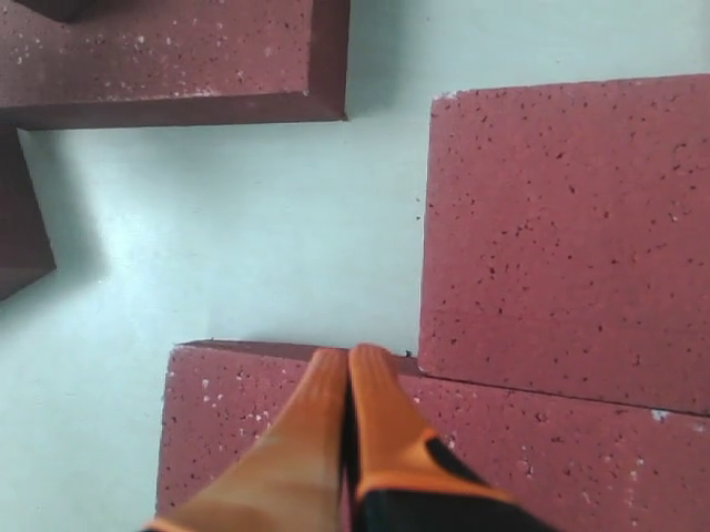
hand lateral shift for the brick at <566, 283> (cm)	right by 8.1
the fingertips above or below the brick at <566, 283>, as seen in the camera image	below
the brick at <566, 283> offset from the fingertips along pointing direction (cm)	8.5
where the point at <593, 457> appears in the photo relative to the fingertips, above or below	below
